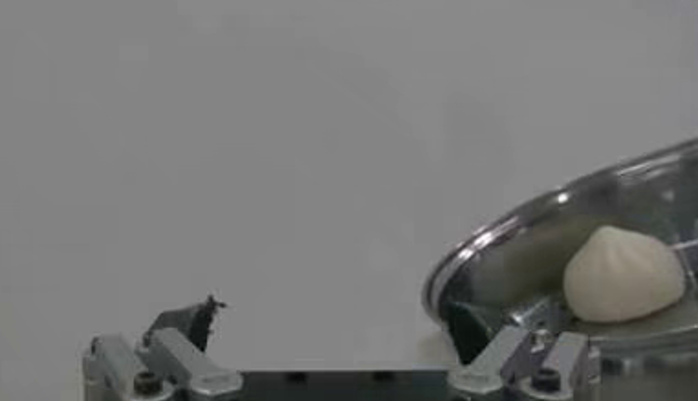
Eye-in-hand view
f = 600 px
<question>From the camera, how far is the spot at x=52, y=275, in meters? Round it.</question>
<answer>0.57 m</answer>
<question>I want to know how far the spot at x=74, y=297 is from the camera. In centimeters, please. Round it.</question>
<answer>57 cm</answer>
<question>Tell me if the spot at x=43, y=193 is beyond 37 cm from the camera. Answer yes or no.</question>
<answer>yes</answer>
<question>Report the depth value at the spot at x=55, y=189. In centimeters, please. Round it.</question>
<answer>56 cm</answer>
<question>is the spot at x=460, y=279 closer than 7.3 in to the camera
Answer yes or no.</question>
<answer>no</answer>
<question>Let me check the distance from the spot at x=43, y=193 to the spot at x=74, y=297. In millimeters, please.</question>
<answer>106 mm</answer>
